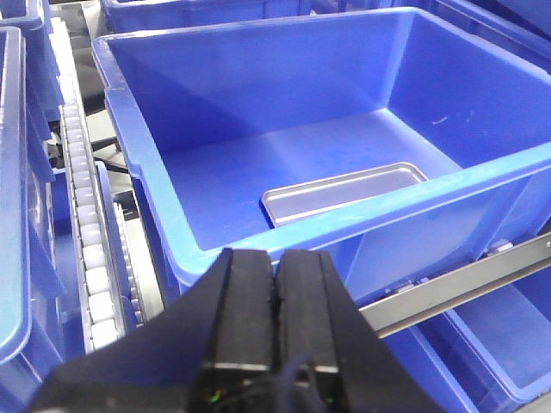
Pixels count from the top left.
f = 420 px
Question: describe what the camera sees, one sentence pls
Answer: A dark gripper points at an open blue bin with a flat silver-grey rectangular object inside, with more blue bins around it and a rail of white rollers on the left.

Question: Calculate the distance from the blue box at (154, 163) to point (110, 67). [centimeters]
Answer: 17.6 cm

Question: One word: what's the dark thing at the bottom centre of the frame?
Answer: Gripper

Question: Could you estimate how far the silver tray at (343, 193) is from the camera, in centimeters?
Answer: 54.9 cm

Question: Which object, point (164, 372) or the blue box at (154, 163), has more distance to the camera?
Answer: The blue box at (154, 163)

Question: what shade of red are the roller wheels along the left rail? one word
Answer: White

